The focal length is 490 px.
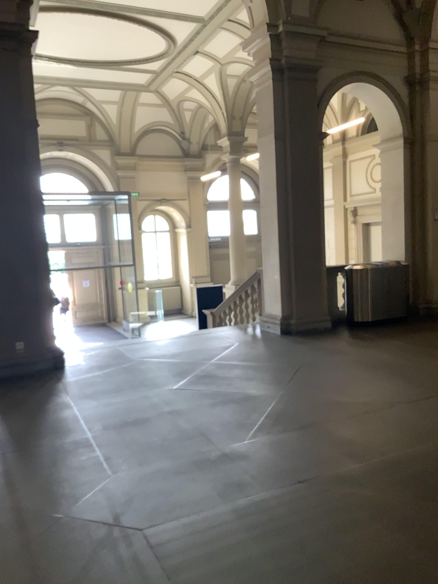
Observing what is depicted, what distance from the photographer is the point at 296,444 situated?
3.60 meters

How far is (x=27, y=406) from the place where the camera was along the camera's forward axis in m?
4.79

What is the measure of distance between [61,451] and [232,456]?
130 centimetres

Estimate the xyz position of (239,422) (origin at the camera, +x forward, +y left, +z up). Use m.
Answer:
(4.13, -0.18, -1.15)

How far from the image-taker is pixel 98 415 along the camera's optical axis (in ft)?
14.6

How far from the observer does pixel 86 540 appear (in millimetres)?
2566

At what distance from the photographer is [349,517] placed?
2635 mm

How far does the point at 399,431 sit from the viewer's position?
3734 mm

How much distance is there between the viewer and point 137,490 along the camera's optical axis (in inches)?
120

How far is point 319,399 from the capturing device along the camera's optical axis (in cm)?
456

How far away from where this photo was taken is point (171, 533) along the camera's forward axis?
2.58 meters

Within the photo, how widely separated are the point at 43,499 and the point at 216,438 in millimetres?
1348

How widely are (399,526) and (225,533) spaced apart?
0.90 meters

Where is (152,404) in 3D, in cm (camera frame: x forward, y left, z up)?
(472, 63, -114)

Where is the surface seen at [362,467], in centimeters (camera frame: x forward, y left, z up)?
(318, -94, -118)
